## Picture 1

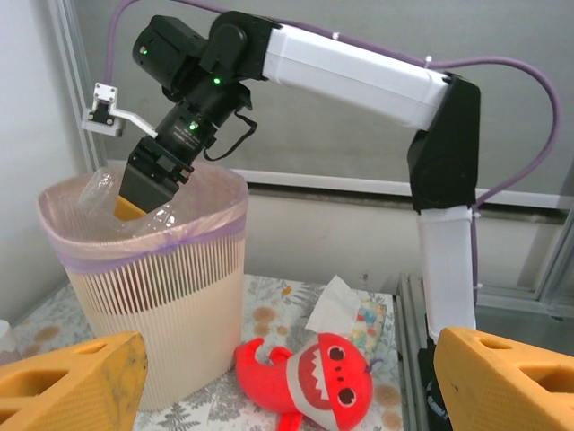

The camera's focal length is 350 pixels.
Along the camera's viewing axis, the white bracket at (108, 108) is 37.6 centimetres out.
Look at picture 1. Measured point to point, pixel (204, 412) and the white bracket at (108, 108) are 43.4 centimetres apart.
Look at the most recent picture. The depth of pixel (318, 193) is 84.0 centimetres.
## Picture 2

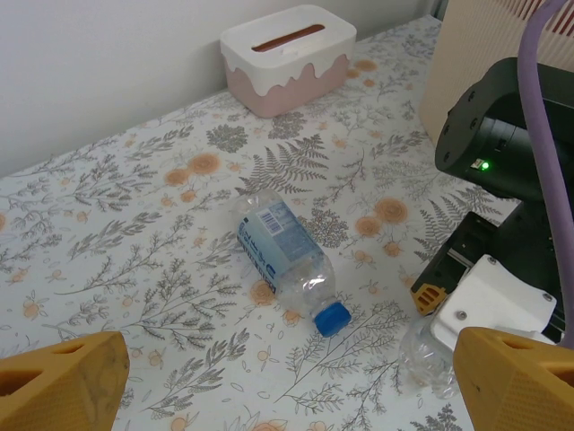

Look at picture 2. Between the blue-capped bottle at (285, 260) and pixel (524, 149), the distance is 20.8 centimetres.
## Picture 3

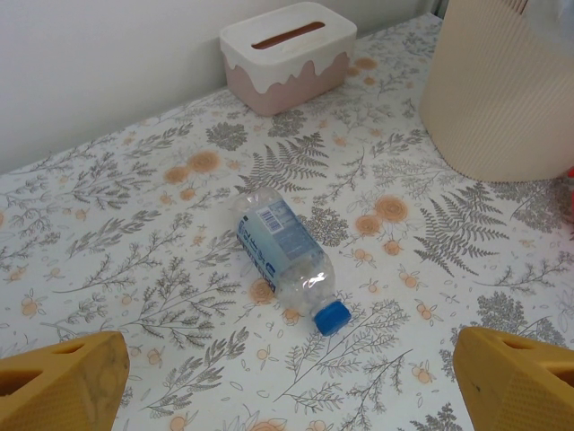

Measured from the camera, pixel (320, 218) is 42.6 centimetres away.
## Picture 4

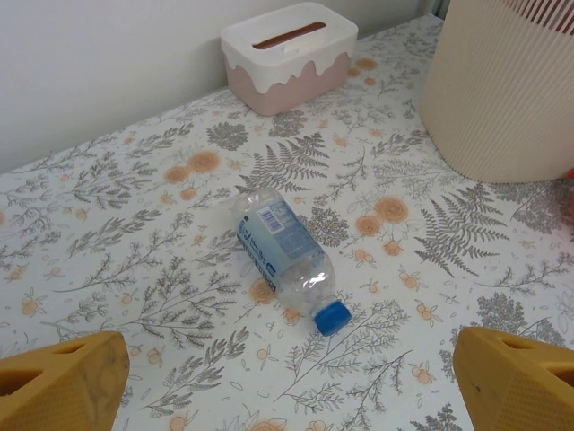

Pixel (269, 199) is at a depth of 37.3 centimetres.
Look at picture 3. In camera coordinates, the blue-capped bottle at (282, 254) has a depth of 33.4 centimetres.
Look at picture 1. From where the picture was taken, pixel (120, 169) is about 57.4 centimetres away.
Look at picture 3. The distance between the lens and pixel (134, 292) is 36.4 centimetres.
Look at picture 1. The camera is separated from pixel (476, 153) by 34.2 centimetres.
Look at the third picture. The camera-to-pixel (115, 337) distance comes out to 8.9 centimetres.
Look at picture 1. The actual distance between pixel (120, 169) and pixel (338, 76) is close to 39.7 centimetres.
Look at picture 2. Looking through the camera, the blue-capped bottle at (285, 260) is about 33.3 centimetres away.
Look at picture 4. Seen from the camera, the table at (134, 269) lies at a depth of 37.9 centimetres.
